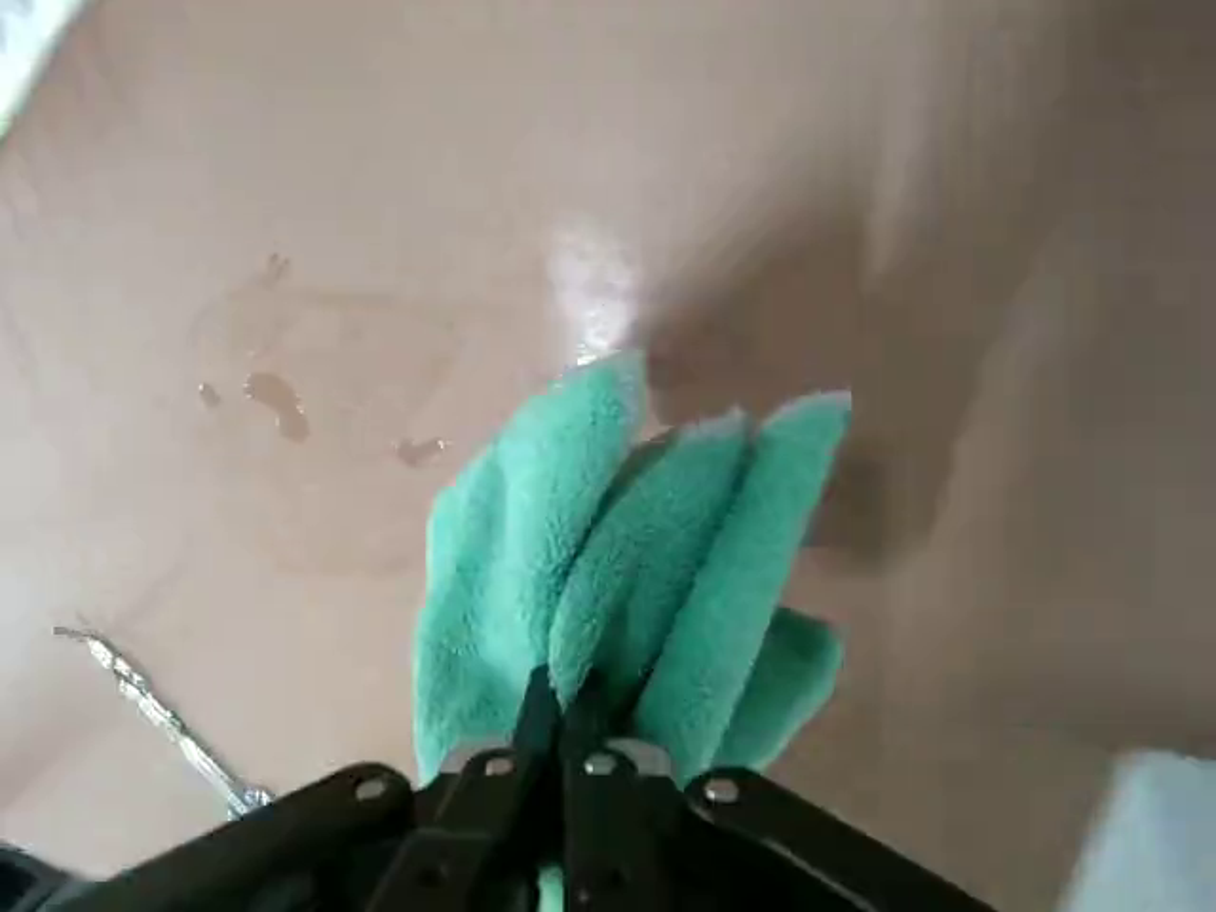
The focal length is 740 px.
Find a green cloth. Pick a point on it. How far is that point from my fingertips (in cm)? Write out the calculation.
Where the fingertips would meet: at (572, 705), depth ≈ 15.6 cm
Green cloth: at (584, 550), depth ≈ 18.2 cm
Forward = object depth - fingertip depth = 18.2 - 15.6 = 2.6 cm
Right of the fingertips ≈ 0.2 cm
Down from the fingertips ≈ -3.0 cm
Total distance = √(forward² + right² + down²) = √(2.6² + 0.2² + (-3.0)²) = 4.0 cm
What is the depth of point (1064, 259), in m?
0.223
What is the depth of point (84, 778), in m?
0.631
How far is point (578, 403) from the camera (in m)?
0.188
